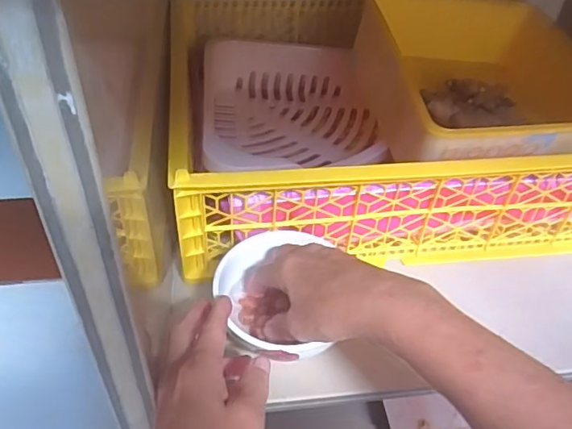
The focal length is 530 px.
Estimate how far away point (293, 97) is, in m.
0.543
